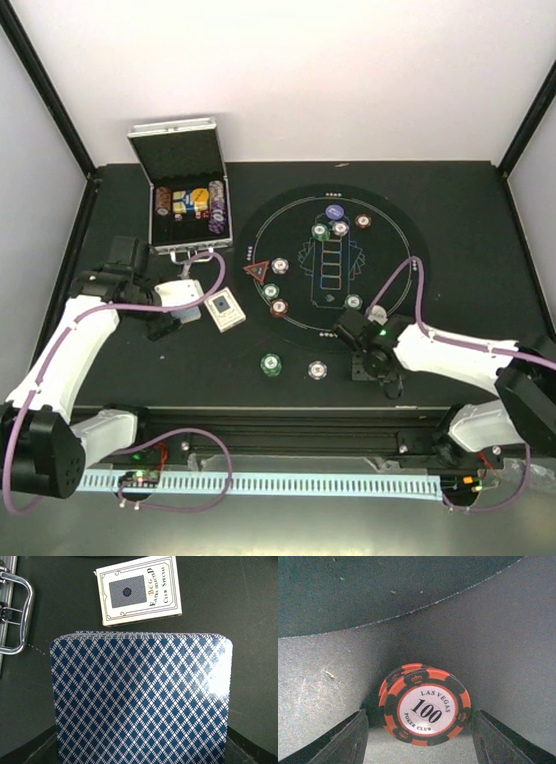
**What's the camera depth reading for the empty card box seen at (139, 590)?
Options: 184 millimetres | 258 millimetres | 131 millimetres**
184 millimetres

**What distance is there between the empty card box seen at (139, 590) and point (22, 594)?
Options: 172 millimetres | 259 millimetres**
172 millimetres

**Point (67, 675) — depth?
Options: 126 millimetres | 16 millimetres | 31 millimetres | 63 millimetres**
63 millimetres

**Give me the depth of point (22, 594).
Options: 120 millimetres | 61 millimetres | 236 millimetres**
236 millimetres

